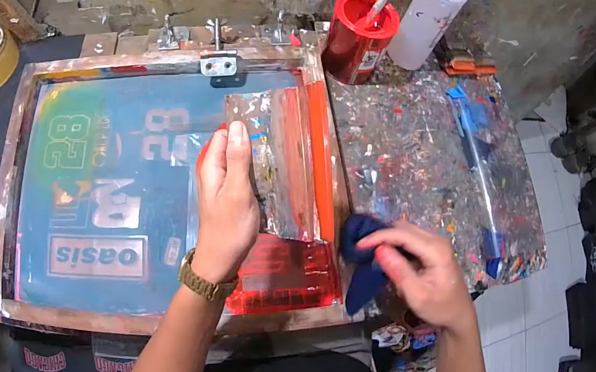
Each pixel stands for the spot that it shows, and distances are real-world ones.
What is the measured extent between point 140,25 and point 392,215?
0.619m

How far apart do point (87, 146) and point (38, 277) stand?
0.236 m

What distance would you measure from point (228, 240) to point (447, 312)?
0.220m

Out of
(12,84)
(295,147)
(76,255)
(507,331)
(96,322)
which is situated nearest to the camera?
(295,147)

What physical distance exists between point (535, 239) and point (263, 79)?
2.044 feet

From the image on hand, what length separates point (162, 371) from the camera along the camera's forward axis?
0.994 ft

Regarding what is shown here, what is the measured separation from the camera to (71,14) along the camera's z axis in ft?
1.838

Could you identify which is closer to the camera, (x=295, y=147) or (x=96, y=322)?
(x=295, y=147)

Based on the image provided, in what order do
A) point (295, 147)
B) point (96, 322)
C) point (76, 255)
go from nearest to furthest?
point (295, 147), point (96, 322), point (76, 255)

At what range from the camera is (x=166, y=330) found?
30.3cm

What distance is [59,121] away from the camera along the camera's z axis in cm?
51.5

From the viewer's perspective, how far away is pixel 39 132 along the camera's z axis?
0.502m

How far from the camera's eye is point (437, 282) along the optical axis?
30.9cm

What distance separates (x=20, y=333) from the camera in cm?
88.4

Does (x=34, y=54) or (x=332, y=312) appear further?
(x=34, y=54)

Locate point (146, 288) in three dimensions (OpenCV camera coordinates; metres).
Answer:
(-0.213, 0.154, 0.466)

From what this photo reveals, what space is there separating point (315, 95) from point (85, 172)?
0.424 meters

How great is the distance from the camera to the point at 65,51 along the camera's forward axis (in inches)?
22.22

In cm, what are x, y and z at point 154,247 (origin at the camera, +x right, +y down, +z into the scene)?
(-20.7, 9.5, 48.8)

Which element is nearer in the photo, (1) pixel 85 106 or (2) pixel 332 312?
(2) pixel 332 312

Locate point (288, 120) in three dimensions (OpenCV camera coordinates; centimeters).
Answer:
(-0.7, -5.1, 27.5)

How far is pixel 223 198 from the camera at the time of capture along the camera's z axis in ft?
0.933

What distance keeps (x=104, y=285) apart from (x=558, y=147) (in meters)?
1.963
